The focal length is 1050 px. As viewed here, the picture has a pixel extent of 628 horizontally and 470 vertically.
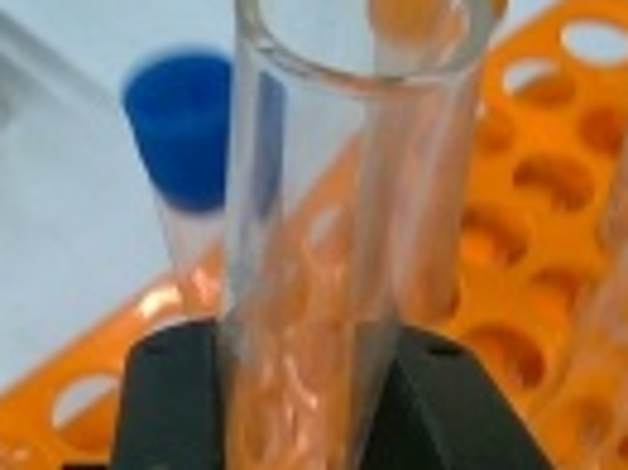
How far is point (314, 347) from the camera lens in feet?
0.27

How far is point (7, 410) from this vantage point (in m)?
0.20

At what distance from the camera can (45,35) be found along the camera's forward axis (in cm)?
34.2

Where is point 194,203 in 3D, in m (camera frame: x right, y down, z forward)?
(-0.017, -0.004, 0.148)

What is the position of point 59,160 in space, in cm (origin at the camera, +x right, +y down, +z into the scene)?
(-7.6, -2.2, 30.7)

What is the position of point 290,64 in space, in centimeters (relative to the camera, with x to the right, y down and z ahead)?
(-0.2, -1.0, 6.6)

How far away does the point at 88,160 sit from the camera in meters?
0.31

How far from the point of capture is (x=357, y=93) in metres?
0.07

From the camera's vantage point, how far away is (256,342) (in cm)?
8.2

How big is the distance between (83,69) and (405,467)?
27.0cm

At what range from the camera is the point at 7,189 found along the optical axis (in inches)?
11.80

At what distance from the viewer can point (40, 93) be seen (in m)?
0.33

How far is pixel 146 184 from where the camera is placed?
302 mm

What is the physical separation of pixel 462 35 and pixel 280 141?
0.01 meters

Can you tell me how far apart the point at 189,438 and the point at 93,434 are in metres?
0.13

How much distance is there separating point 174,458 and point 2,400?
0.14m
